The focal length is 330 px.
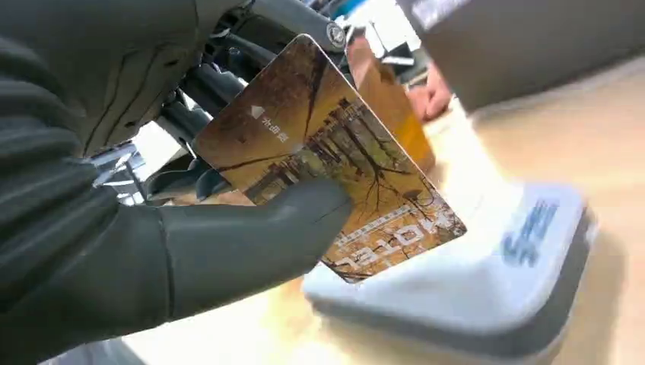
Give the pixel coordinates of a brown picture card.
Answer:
(335, 168)

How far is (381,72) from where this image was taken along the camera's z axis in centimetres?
32.2

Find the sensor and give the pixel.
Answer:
(471, 266)
